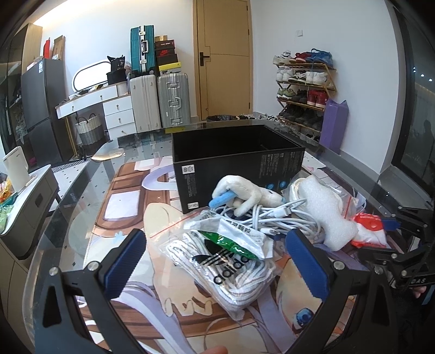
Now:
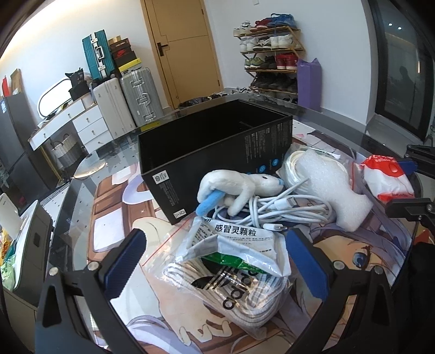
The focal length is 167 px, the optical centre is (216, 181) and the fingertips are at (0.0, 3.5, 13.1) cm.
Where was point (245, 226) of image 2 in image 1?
[245, 226]
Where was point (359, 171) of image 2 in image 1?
[354, 205]
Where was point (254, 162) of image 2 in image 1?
[265, 179]
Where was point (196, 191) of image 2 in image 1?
[213, 189]
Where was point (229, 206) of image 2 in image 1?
[236, 208]
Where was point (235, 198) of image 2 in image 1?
[242, 202]
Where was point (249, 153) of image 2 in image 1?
[262, 170]
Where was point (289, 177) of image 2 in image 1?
[290, 197]
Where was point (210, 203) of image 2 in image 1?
[223, 199]
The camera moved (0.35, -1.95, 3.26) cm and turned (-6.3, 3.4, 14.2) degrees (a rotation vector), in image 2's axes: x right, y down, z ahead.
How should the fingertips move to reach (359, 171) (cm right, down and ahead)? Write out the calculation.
Match in image 1: (354, 205)
Lens distortion: significant, but it mostly cancels in the depth
Without the rotation = (354, 205) rotated by (6.3, -3.4, -14.2) degrees = (338, 154)
Shift in x = 338 - 359 = -21 px
Pixels from centre = 338 - 216 = 122 px
Depth = (focal length * move right - pixels from centre * move ahead) / shift = (167 * 0.35 - 122 * 3.26) / (-21) = (58.45 - 397.72) / (-21) = -339.27 / (-21) = 16.2 cm
Right of the camera ~ 18.9 cm
Down from the camera ~ -1.3 cm
From the fingertips = (right, down, depth) - fingertips = (18.9, -1.3, 16.2) - (0.0, 3.5, 13.1) = (18.9, -4.8, 3.1) cm
Between the fingers? no
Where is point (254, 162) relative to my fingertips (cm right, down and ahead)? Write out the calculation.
Match in image 1: (265, 179)
Lens distortion: small
Without the rotation = (265, 179) rotated by (6.3, -3.4, -14.2) degrees = (251, 150)
Shift in y = 150 - 162 = -12 px
Pixels from centre = 150 - 181 = -31 px
Depth = (focal length * move down - pixels from centre * move ahead) / shift = (167 * (-1.95) - (-31) * 3.26) / (-12) = (-325.65 - (-101.06)) / (-12) = -224.59 / (-12) = 18.7 cm
Right of the camera = (x - centre x) * depth / focal length = (254 - 216) * 18.7 / 167 = 4.3 cm
Down from the camera = (y - centre y) * depth / focal length = (162 - 181) * 18.7 / 167 = -2.1 cm
From the fingertips = (right, down, depth) - fingertips = (4.3, -2.1, 18.7) - (0.0, 3.5, 13.1) = (4.3, -5.6, 5.6) cm
Between the fingers? no
